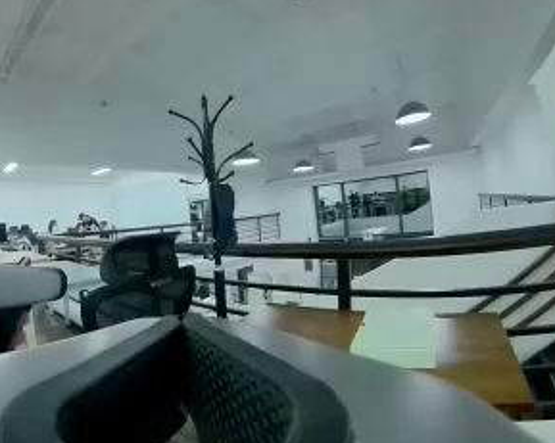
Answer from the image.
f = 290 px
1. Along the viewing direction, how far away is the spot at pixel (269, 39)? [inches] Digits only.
145.7
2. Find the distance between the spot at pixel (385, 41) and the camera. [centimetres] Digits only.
411.7
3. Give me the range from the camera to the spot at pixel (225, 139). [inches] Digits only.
246.6
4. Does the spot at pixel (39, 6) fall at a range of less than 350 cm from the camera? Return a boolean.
true
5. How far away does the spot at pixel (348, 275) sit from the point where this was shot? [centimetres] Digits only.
145.3
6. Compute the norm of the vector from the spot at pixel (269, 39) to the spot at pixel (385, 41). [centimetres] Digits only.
185.6
